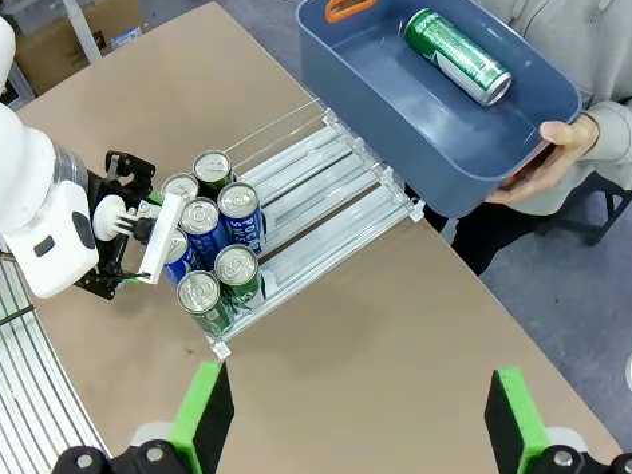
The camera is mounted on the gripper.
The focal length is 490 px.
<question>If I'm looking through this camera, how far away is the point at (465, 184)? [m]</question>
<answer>0.46 metres</answer>
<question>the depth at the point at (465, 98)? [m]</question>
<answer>0.58 metres</answer>
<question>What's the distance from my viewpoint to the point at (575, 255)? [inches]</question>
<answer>68 inches</answer>
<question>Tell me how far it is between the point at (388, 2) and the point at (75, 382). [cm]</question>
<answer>70 centimetres</answer>
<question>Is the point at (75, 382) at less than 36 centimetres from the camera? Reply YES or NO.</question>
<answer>NO</answer>
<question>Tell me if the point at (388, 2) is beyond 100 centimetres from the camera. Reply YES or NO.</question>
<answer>NO</answer>
